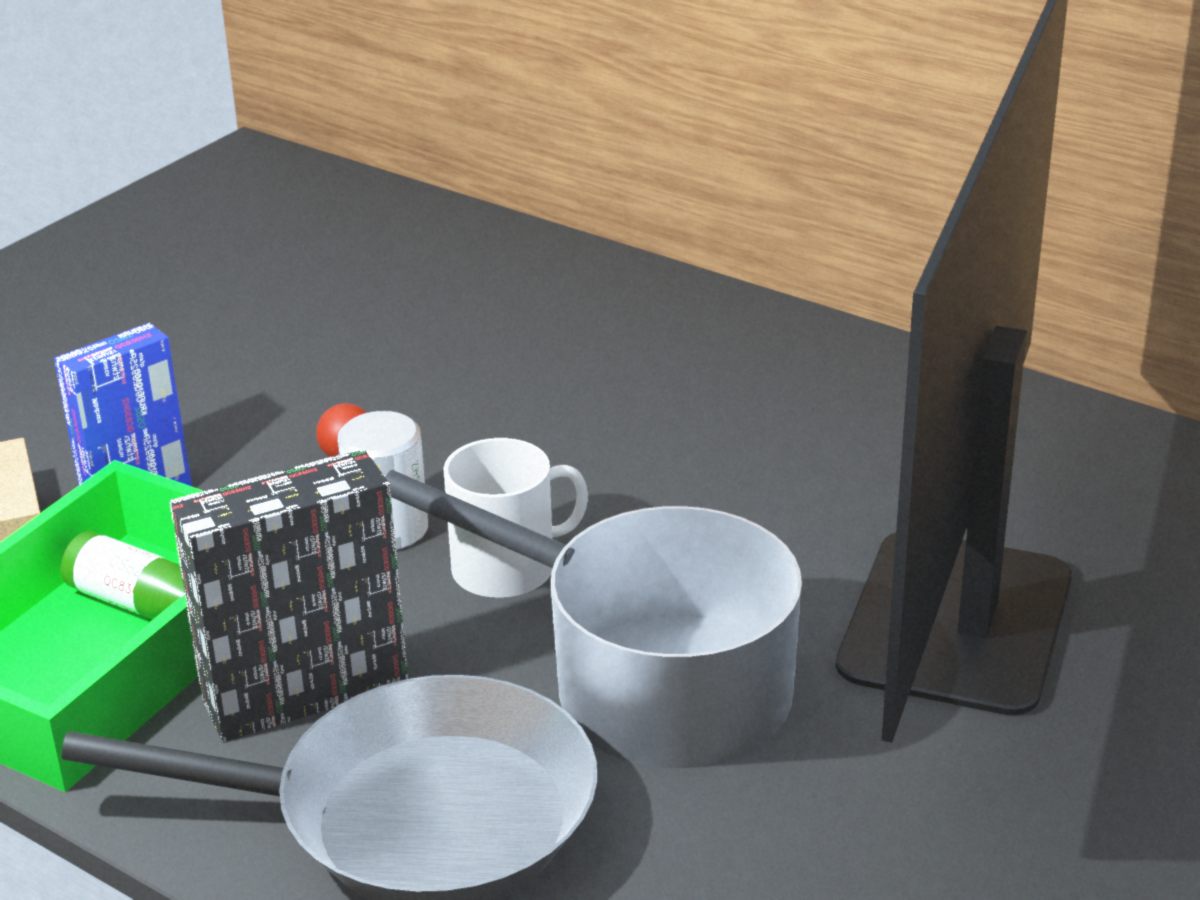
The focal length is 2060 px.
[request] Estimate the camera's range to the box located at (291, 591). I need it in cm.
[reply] 162cm.
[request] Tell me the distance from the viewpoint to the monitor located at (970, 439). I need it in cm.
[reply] 162cm.
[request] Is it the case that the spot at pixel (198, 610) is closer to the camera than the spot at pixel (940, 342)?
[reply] Nope.
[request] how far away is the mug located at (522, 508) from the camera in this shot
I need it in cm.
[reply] 177cm.
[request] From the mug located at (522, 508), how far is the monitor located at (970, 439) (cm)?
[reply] 39cm.
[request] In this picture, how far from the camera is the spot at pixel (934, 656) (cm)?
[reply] 172cm.
